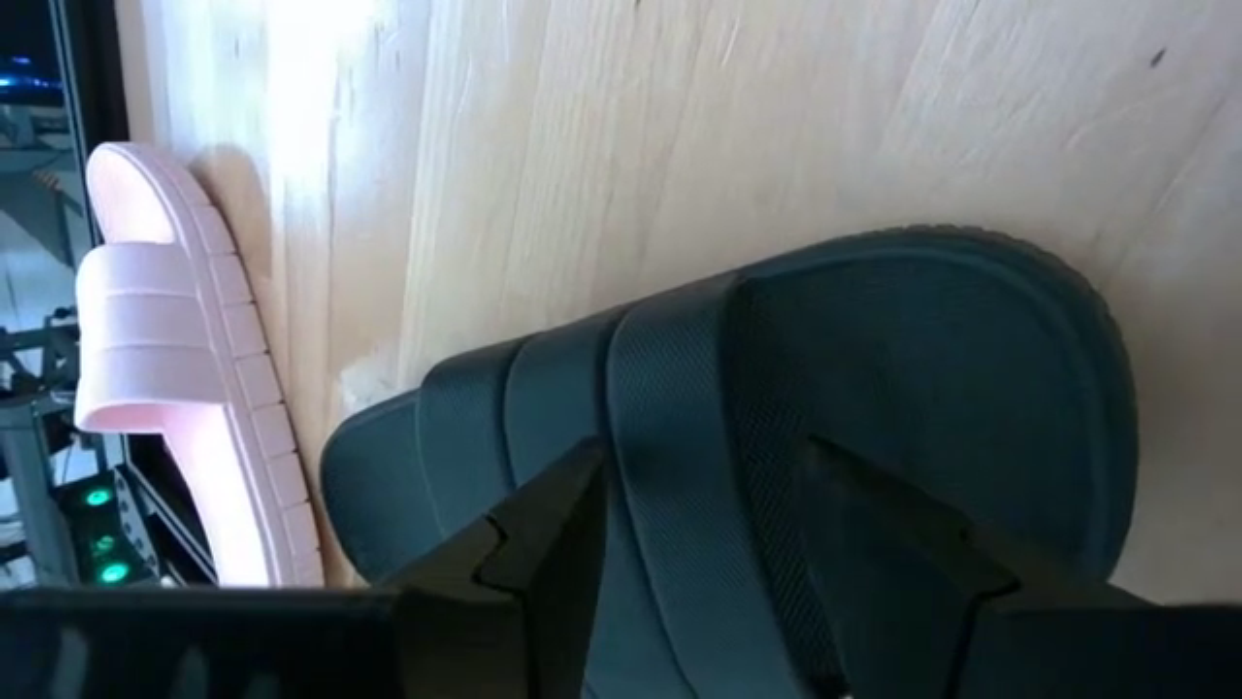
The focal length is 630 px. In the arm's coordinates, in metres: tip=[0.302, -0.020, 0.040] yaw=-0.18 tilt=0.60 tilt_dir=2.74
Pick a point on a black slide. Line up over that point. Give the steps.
Black slide: at (916, 342)
Going straight down, the gripper lands at: (694, 459)
Error right in the picture ≈ 0.032 m
Error up in the picture ≈ 0.021 m
Picture right, in the arm's axes = (cos(yaw), sin(yaw)) = (cos(-0.18), sin(-0.18)) = (0.984, -0.179)
Picture up, in the arm's axes = (-sin(yaw), cos(yaw)) = (0.179, 0.984)
Move = error right × picture right + error up × picture up = 0.032 × (0.984, -0.179) + 0.021 × (0.179, 0.984) = (0.035, 0.015) m
Target = tip + move = (0.302, -0.020) + (0.035, 0.015) = (0.337, -0.005) m
Distance to move = √(0.035² + 0.015²) = 0.038 m
Lined up already (within 0.02 m)? 0.038 ≥ 0.02, so no
